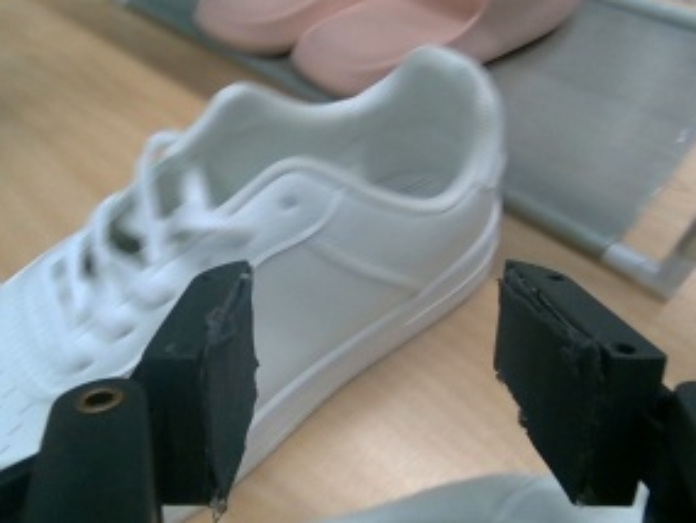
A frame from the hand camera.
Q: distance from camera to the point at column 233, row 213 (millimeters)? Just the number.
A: 163
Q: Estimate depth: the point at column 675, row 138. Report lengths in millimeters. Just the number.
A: 326
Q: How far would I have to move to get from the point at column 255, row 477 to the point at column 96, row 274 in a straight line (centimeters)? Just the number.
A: 9.8
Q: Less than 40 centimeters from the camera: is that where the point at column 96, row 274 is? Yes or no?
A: Yes
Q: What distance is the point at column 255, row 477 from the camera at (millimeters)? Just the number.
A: 205
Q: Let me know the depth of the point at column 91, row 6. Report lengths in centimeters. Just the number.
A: 45.6
